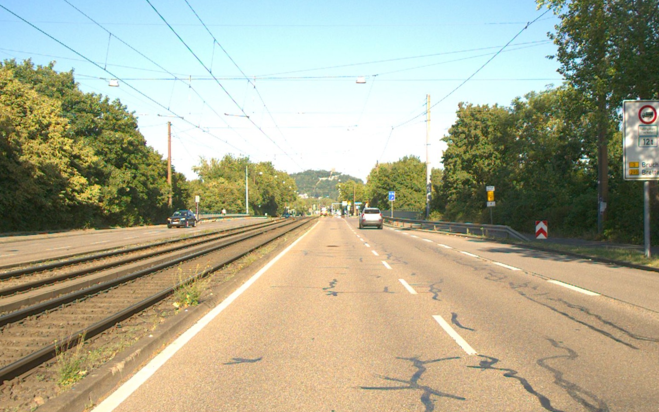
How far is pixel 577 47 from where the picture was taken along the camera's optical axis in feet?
115

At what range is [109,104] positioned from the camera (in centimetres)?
7578

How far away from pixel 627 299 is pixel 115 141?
210 feet

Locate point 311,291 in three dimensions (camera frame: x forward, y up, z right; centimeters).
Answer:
(1417, -155, -33)

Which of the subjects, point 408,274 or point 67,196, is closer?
point 408,274

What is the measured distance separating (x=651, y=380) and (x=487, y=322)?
12.0ft

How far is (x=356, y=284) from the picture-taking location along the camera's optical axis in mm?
15394

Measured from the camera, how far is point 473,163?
6697cm

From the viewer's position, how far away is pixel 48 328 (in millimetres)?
10331

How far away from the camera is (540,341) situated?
8854 millimetres

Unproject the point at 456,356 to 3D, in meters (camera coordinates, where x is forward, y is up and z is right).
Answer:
(7.90, -1.53, 1.36)

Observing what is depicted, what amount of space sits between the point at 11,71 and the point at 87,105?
1301cm

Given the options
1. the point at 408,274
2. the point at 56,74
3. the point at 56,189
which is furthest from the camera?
the point at 56,74

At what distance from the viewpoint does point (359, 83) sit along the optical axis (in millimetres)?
42156

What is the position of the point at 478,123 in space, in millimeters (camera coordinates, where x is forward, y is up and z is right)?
(64467, 6827, 12944)

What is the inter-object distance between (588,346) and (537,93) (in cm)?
4914

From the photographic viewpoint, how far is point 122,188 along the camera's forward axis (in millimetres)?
71815

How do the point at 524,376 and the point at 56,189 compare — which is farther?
the point at 56,189

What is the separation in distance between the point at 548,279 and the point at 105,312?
32.7ft

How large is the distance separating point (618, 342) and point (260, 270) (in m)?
11.2

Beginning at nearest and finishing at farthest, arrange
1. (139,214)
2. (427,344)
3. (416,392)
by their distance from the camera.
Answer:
(416,392) → (427,344) → (139,214)

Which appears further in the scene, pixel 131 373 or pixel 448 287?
pixel 448 287

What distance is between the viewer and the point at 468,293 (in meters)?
13.9
